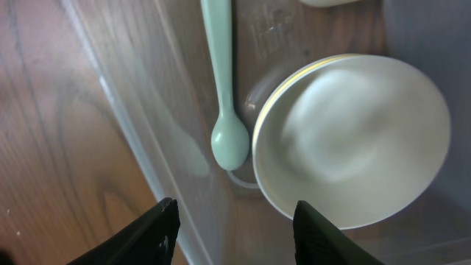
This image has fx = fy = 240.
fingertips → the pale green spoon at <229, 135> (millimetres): 116
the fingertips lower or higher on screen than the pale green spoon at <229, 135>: lower
